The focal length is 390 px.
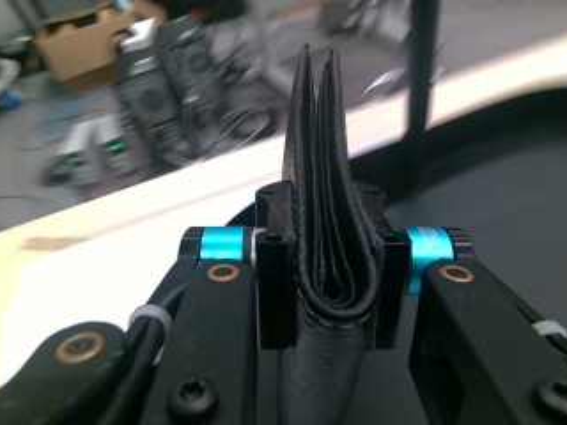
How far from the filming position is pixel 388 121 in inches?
11.44

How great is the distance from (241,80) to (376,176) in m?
1.684

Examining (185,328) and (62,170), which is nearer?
(185,328)

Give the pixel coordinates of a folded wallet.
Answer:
(316,160)

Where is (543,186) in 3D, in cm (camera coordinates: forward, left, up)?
(21.1, -14.4, 1.4)

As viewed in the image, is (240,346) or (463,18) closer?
(240,346)

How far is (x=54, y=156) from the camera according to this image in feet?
5.541

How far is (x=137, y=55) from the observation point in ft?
4.290

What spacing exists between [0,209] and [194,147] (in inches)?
31.73

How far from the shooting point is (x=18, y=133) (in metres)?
1.934

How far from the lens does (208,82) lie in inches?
57.22

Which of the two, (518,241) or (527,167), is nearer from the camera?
(518,241)

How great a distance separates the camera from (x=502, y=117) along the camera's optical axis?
230mm

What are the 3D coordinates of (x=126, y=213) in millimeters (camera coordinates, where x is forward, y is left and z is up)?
(283, 116, -1)

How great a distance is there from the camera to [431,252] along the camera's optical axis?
87mm

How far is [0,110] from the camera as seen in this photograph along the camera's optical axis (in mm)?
2185

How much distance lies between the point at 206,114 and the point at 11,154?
1023 millimetres

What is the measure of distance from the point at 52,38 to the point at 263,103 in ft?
3.942
